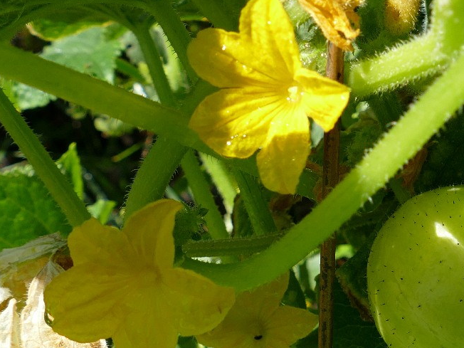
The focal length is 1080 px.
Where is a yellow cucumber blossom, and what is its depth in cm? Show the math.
Location: (262, 92)
Opposite edges: (242, 11), (292, 191)
Size in the image = sqrt((292 - 242)^2 + (191 - 11)^2) = 187 px
Actual size: about 4.5 cm
Distance = focal length * actual size / size in the image = 1080 * 4.5 / 187 = 26.0 cm
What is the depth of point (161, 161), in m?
0.292
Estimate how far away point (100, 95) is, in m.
0.261
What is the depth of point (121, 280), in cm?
26.5
